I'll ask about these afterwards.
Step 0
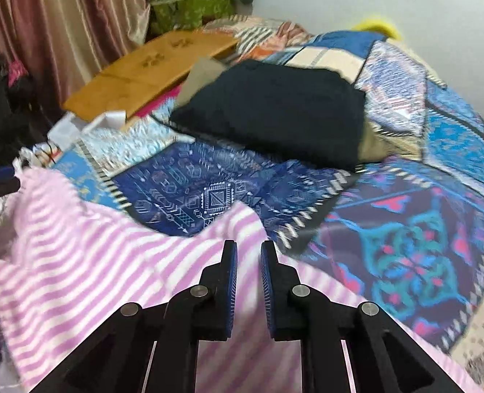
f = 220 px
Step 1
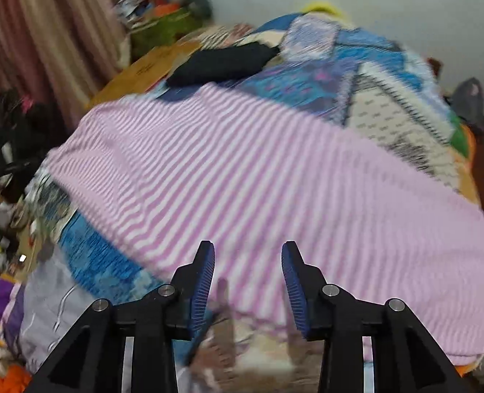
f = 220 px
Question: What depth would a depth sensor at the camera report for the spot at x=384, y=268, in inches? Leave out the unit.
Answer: 6.5

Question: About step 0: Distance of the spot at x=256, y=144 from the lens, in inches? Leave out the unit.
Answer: 10.2

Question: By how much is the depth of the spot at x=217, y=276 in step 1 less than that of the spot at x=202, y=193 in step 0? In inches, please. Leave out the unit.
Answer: 2.1

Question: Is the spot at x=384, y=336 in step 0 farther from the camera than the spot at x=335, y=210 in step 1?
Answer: no

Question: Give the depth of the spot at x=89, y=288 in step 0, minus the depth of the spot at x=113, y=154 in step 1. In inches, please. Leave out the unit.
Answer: -6.9

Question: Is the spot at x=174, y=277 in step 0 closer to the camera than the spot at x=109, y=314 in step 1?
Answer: no

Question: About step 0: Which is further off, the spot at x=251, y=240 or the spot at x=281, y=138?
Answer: spot at x=281, y=138

